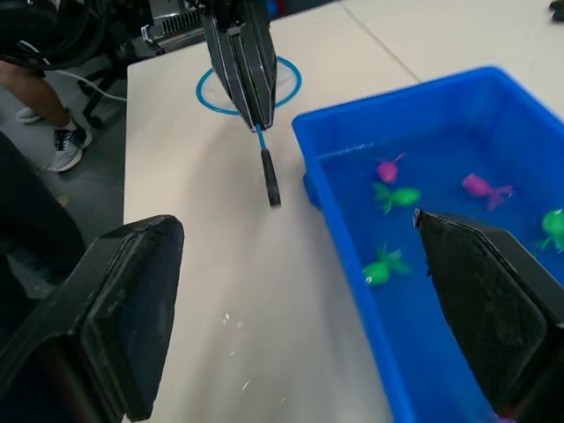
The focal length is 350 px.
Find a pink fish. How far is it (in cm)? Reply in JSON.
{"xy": [472, 182], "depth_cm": 30.2}
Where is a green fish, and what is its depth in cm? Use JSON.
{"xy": [404, 197], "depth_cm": 30.7}
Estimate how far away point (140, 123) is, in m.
0.479
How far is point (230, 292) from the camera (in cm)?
30.2
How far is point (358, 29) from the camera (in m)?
0.549
